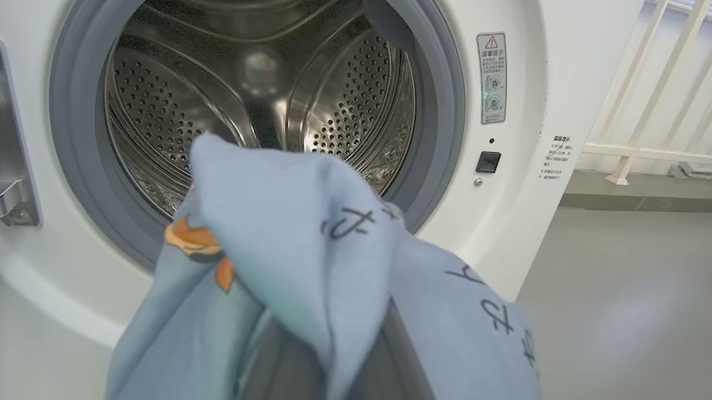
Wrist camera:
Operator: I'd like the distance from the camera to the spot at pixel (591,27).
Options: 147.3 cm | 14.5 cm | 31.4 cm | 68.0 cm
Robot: 31.4 cm
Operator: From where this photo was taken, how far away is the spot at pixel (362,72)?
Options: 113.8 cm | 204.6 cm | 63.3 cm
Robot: 63.3 cm
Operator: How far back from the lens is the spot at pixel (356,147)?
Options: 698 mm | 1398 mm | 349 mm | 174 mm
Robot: 698 mm
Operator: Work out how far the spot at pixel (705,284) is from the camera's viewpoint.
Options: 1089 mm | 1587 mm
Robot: 1089 mm
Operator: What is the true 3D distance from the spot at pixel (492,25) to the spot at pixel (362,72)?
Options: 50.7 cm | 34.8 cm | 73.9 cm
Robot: 34.8 cm
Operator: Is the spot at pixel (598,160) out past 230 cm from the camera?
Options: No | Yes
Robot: No
